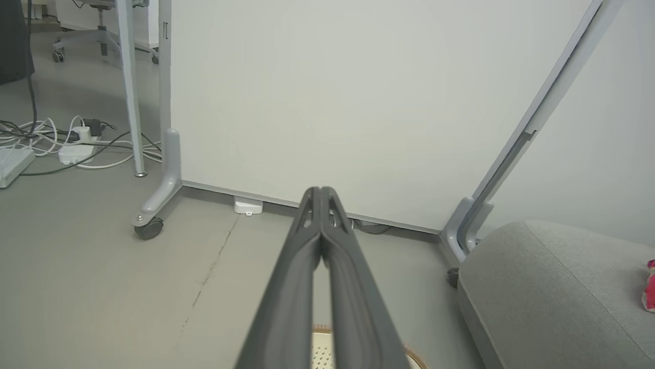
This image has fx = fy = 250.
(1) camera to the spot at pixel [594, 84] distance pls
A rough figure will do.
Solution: 653 mm.
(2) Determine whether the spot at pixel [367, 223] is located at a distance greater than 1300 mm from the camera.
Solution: No.
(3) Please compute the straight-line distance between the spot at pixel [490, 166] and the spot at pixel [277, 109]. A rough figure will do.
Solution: 676 mm.
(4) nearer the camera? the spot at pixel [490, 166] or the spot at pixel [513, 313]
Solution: The spot at pixel [513, 313].
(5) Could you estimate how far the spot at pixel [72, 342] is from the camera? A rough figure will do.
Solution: 428 mm.
